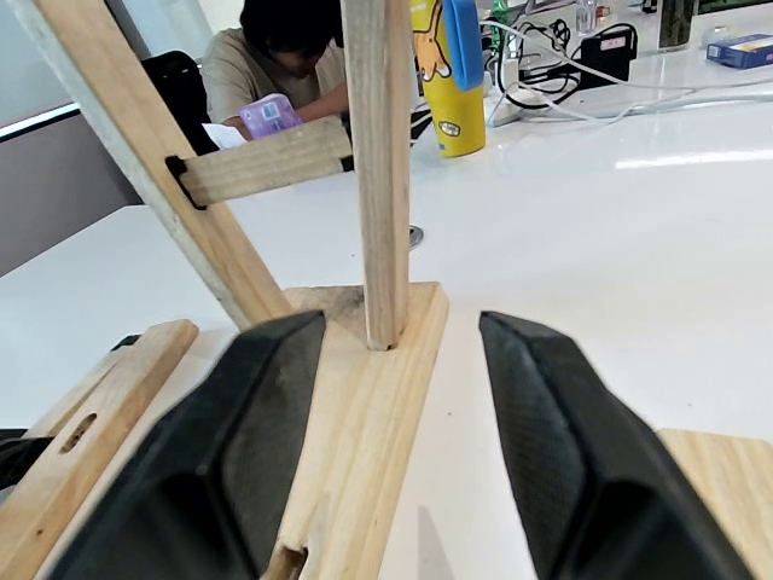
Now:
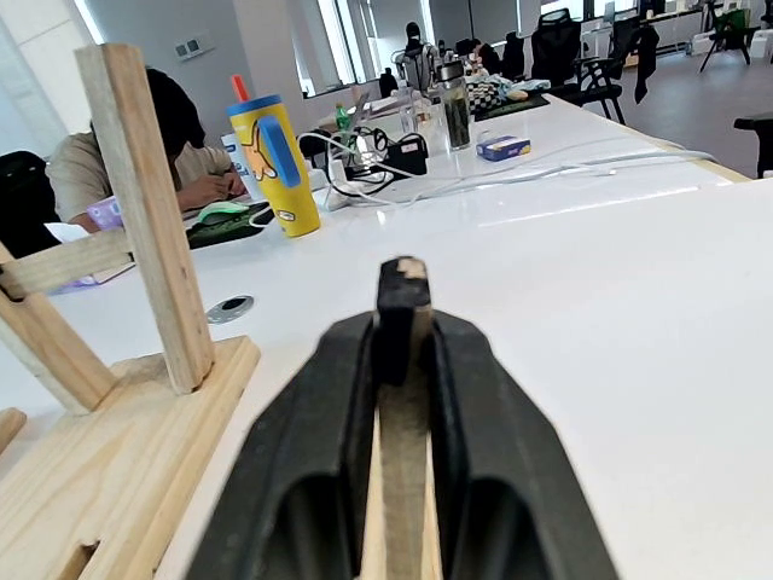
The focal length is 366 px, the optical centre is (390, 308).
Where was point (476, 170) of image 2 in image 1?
[712, 80]
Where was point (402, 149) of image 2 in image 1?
[602, 45]
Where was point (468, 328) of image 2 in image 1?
on the gripper
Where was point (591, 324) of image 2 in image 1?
out of view
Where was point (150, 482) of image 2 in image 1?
[360, 474]
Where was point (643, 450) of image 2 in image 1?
out of view
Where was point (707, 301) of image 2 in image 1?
out of view
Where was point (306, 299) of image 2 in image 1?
[493, 239]
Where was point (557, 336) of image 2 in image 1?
out of view
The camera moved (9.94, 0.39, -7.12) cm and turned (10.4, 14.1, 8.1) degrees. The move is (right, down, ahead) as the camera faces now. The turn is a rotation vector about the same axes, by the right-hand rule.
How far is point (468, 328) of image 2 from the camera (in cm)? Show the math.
Match in image 1: it moves with the camera, so can't triangulate
Depth ~ 8.5 cm
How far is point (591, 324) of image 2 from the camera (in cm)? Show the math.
Match in image 1: out of view, so can't triangulate
Depth ~ 26.5 cm
